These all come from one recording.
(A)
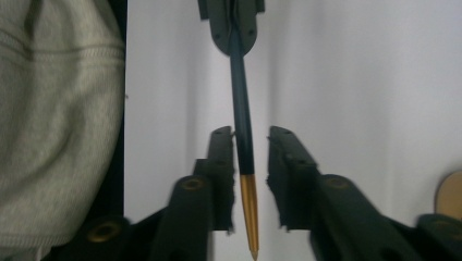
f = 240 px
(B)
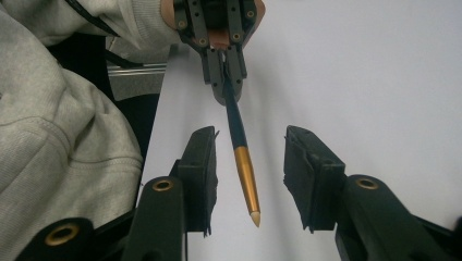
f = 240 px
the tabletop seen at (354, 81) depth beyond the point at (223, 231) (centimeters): 9.8
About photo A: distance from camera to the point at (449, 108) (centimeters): 19.0
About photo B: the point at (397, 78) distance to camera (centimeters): 30.4
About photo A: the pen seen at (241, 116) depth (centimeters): 10.3
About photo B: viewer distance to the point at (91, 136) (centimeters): 29.4
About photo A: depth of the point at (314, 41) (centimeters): 19.2
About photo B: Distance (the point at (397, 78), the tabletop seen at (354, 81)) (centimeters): 5.7
